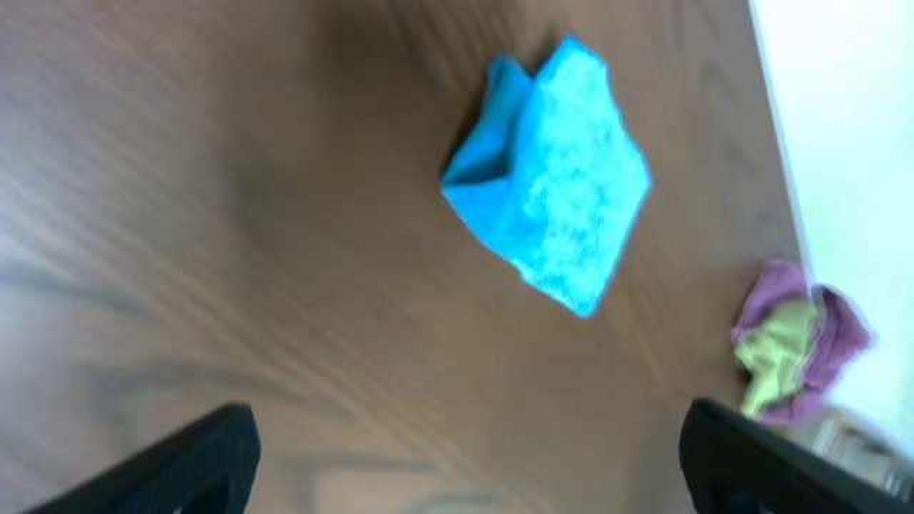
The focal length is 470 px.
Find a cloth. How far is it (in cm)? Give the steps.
Location: (547, 179)
Edge pixels: (511, 263), (599, 58)
Size in the image = √((599 - 511)² + (263 - 58)²) = 223 px
True size ≈ 13.5 cm
Distance = focal length × true size / size in the image = 470 × 13.5 / 223 = 28.5 cm
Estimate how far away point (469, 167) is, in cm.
26.4
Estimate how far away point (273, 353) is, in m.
0.241
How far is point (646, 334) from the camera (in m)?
0.471
